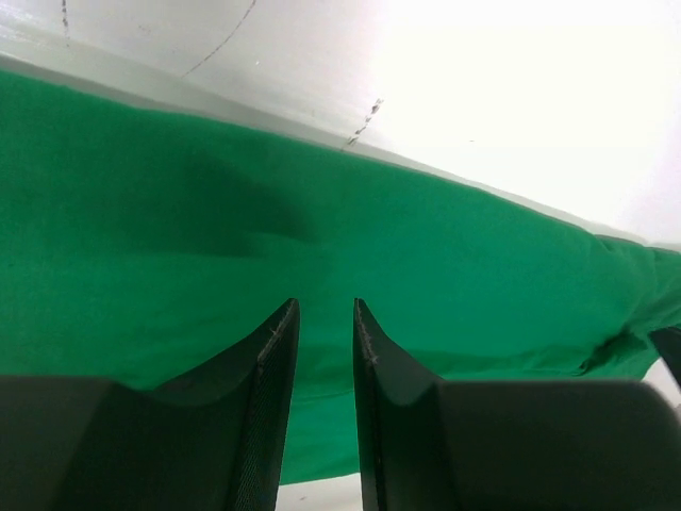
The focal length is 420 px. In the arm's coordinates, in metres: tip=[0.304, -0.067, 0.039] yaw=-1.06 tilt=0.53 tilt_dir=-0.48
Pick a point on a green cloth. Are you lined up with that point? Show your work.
Green cloth: pixel (156, 231)
Spot straight below the gripper: (296, 266)
Offset right in the picture ≈ -0.047 m
Offset up in the picture ≈ 0.028 m
Picture right, in the arm's axes = (cos(yaw), sin(yaw)) = (cos(-1.06), sin(-1.06)) = (0.489, -0.872)
Picture up, in the arm's axes = (-sin(yaw), cos(yaw)) = (0.872, 0.489)
Move = offset right × picture right + offset up × picture up = -0.047 × (0.489, -0.872) + 0.028 × (0.872, 0.489) = (0.001, 0.055) m
Goal = tip + move = (0.304, -0.067) + (0.001, 0.055) = (0.305, -0.012) m
Distance to move = √(0.001² + 0.055²) = 0.055 m
Lined up (within 0.02 m)? 0.055 ≥ 0.02, so no
